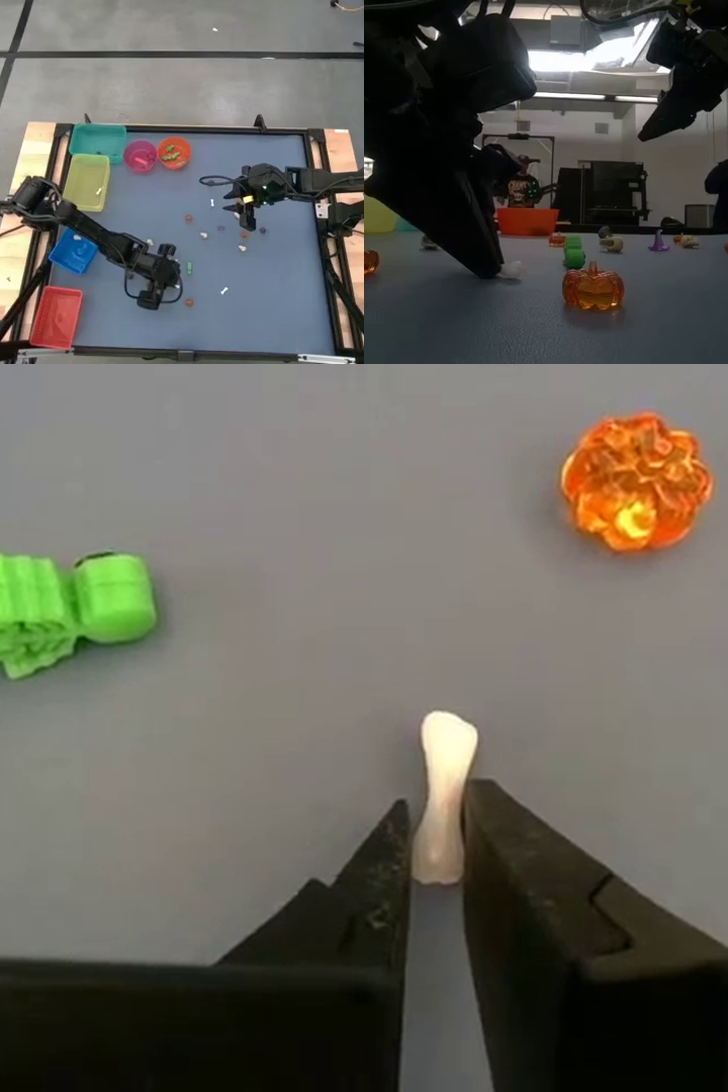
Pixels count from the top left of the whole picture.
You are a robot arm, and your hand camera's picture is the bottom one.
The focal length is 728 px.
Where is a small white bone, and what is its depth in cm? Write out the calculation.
Location: (444, 799)
Opposite edges: (439, 885), (451, 713)
Apparent size = √((451 - 439)² + (885 - 713)²) = 172 px
True size ≈ 2.5 cm
Distance from the camera = focal length · true size / apparent size = 728 · 2.5 / 172 = 10.6 cm
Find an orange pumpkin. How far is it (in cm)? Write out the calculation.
Location: (637, 481)
Opposite edges: (574, 449), (695, 516)
Apparent size = √((695 - 574)² + (516 - 449)²) = 138 px
True size ≈ 2.2 cm
Distance from the camera = focal length · true size / apparent size = 728 · 2.2 / 138 = 11.6 cm
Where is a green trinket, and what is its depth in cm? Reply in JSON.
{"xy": [21, 616], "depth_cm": 9.9}
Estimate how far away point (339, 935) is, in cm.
6.2
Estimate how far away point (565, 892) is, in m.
0.071
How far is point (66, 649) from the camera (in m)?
0.108
